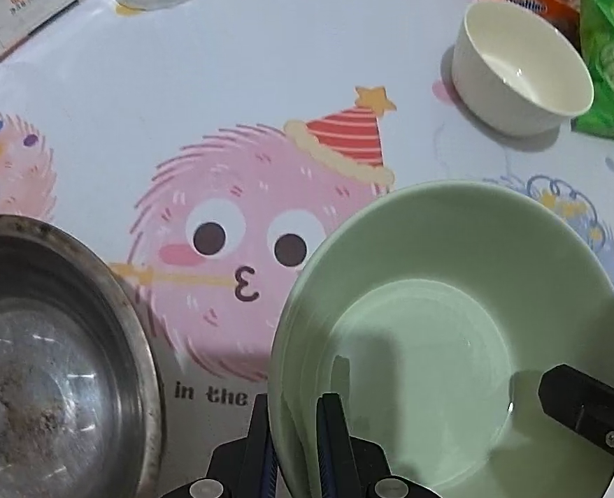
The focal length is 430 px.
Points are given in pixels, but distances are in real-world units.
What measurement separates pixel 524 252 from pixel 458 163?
0.164 m

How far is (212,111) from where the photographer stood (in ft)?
0.867

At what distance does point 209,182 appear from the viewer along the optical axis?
24.8cm

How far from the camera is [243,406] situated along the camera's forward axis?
0.211 meters

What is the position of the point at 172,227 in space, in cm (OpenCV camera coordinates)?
(-7.6, -1.3, 23.6)

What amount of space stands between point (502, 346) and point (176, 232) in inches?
6.98

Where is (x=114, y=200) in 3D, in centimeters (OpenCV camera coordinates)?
(-11.3, -3.1, 23.6)

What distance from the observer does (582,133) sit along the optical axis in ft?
1.045

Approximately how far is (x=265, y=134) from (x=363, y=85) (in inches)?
3.28

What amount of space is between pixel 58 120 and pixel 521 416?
0.311 metres

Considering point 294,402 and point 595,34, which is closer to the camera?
point 294,402

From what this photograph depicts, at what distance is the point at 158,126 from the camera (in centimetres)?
25.5

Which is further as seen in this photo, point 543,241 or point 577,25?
point 577,25

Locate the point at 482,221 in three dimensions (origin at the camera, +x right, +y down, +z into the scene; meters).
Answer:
(0.056, -0.010, 0.129)

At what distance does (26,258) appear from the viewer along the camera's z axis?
17.5 centimetres

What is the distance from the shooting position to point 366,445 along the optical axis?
0.092 meters

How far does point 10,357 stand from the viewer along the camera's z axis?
7.62 inches

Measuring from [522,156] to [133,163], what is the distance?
0.894 feet

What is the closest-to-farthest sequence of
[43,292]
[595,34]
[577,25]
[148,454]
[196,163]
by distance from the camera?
1. [148,454]
2. [43,292]
3. [196,163]
4. [595,34]
5. [577,25]

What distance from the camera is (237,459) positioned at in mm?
86

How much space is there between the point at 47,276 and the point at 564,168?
362 millimetres

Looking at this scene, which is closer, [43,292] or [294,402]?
[294,402]

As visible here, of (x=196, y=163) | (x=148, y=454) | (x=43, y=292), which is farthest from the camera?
(x=196, y=163)
